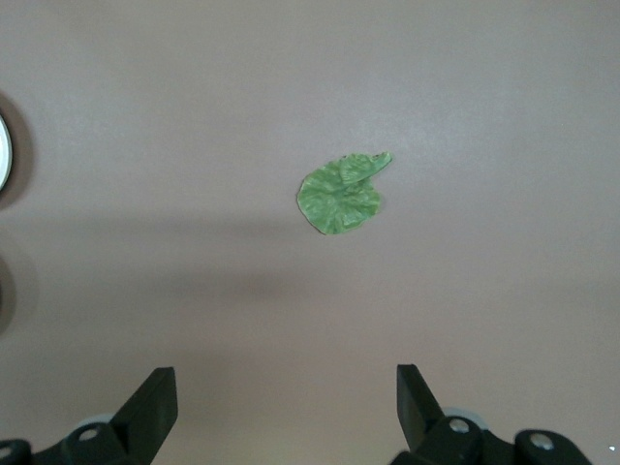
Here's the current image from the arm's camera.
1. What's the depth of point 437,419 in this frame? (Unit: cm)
Looks like 11.2 cm.
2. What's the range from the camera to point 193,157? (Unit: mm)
Roughly 545 mm from the viewpoint.
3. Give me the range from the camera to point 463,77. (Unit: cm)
It's about 50.9 cm away.
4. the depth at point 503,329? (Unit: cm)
That's 57.0 cm.
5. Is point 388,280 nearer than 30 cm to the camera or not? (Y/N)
N
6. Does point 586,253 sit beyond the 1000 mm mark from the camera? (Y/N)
N
